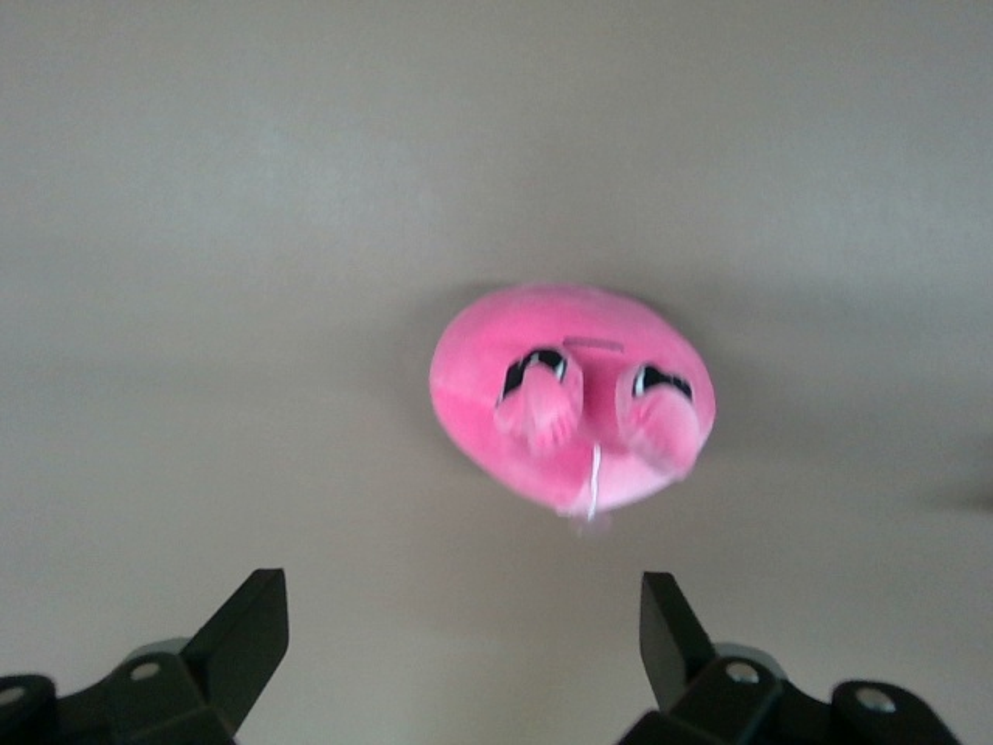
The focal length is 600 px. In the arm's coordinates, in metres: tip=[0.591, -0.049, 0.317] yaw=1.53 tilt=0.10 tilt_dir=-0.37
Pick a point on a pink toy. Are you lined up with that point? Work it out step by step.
Pink toy: at (567, 388)
Spot straight below the gripper: (495, 421)
Gap right in the picture ≈ 0.039 m
Gap up in the picture ≈ 0.032 m
Picture right, in the arm's axes = (cos(yaw), sin(yaw)) = (cos(1.53), sin(1.53)) = (0.041, 0.999)
Picture up, in the arm's axes = (-sin(yaw), cos(yaw)) = (-0.999, 0.041)
Move = gap right × picture right + gap up × picture up = 0.039 × (0.041, 0.999) + 0.032 × (-0.999, 0.041) = (-0.030, 0.040) m
Target = tip + move = (0.591, -0.049) + (-0.030, 0.040) = (0.561, -0.009) m
Distance to move = √((-0.030)² + 0.040²) = 0.050 m
Lined up (within 0.02 m)? 0.050 ≥ 0.02, so no
